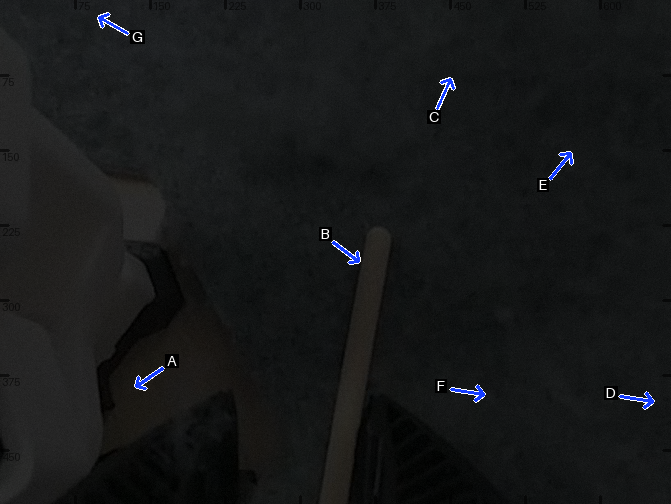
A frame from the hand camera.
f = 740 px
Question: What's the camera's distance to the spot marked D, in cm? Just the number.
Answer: 15.6

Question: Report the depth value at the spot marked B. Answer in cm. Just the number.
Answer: 16.7

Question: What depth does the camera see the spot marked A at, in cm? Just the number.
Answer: 16.4

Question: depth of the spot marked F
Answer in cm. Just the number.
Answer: 15.8

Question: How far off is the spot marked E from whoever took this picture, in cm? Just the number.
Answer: 17.0

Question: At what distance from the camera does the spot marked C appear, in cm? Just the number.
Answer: 17.6

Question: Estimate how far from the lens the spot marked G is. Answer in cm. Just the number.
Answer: 18.7

